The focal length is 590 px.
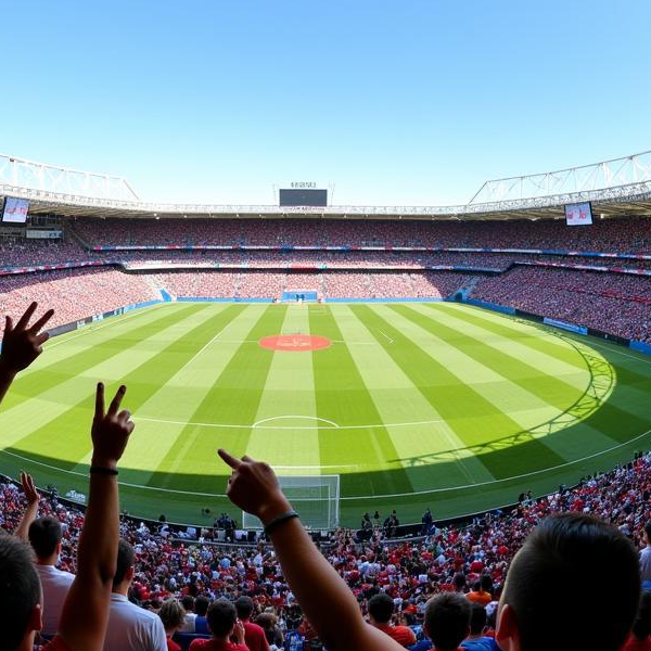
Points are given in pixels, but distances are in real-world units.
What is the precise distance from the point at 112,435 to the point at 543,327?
171ft

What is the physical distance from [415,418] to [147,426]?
1235 cm

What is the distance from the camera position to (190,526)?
19.4 m

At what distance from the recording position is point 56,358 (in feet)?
126

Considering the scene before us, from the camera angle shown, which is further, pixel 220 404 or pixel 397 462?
pixel 220 404

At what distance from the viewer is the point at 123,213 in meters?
62.0

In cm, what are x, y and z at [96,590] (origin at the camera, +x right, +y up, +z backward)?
(-77, -87, -208)

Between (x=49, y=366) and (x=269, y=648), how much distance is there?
105 ft

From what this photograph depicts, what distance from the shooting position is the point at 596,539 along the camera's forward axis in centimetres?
162

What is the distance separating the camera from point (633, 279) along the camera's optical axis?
5297 centimetres

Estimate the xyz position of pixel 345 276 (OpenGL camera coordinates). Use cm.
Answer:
(232, 624, -7002)

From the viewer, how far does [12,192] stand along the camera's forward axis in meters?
44.6

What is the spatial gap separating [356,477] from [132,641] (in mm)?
19733

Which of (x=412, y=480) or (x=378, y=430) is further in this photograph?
(x=378, y=430)

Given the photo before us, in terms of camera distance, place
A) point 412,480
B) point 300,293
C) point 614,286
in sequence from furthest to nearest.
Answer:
point 300,293 → point 614,286 → point 412,480

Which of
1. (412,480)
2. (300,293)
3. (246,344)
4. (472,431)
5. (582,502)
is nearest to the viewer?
(582,502)

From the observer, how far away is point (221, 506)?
21132 millimetres

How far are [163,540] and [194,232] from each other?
60720mm

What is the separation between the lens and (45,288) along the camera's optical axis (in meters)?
52.5

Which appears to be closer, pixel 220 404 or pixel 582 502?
pixel 582 502

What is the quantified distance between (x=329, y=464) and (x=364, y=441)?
277cm

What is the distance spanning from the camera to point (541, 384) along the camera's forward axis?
3364 cm

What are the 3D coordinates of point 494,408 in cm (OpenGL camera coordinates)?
(817, -381, -2990)
